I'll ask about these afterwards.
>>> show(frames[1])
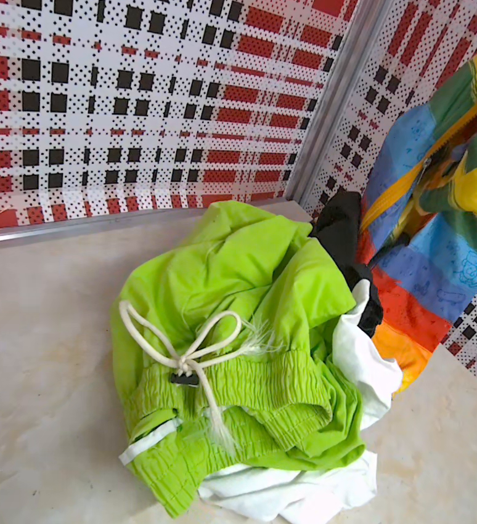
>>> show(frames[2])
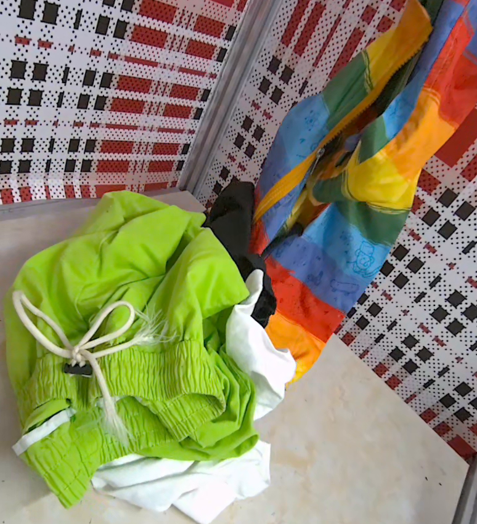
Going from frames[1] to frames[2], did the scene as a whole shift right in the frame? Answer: no
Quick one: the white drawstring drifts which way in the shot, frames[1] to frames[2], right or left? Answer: left
